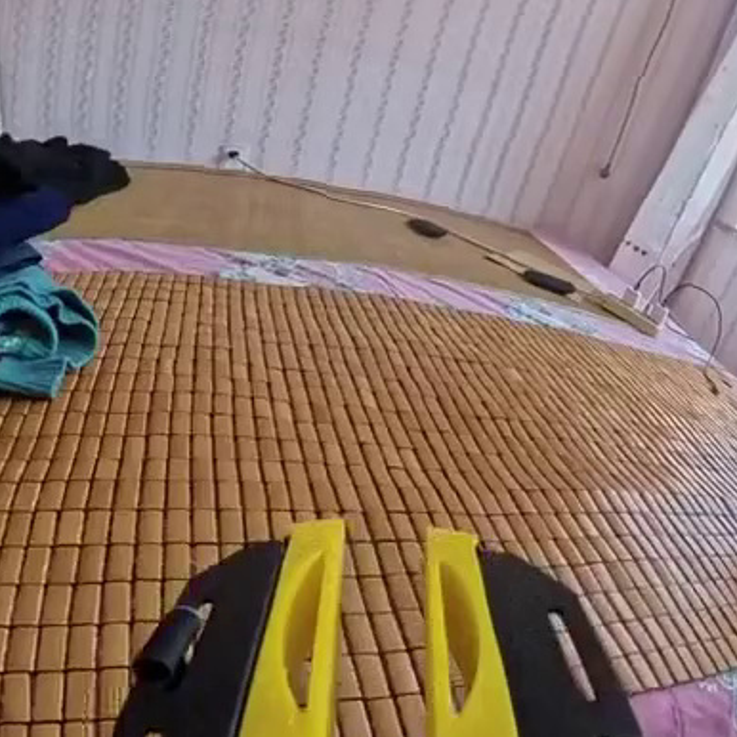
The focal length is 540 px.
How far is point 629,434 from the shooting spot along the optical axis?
117.3 cm

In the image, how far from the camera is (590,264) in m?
2.729

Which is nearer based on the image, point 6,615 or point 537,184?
point 6,615

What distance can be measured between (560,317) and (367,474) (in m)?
1.218

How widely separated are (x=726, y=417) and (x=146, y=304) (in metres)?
1.683

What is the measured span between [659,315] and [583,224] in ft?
4.750

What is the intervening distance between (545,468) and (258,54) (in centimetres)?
247.5

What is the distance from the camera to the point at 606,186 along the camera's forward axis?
3153 mm

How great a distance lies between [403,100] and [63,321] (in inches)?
94.20

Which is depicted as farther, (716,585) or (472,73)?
(472,73)

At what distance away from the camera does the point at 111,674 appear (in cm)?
43.3

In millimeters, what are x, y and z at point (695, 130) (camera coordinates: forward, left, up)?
(2750, -1849, 1520)

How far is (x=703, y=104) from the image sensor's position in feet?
8.886

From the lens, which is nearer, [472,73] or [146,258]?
[146,258]

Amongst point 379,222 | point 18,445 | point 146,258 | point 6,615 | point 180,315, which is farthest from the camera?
point 379,222

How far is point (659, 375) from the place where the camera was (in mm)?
1605

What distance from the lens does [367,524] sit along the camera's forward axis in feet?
2.333

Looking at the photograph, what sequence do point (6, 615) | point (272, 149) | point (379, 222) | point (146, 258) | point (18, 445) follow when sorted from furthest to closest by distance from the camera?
point (272, 149), point (379, 222), point (146, 258), point (18, 445), point (6, 615)

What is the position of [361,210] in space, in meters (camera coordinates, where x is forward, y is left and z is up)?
(2.384, 0.033, 0.699)

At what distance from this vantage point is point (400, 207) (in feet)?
8.676

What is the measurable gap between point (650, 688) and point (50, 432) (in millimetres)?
925

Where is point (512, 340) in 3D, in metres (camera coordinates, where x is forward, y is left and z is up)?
(1.461, -0.391, 0.086)

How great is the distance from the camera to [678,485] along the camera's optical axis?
3.378ft
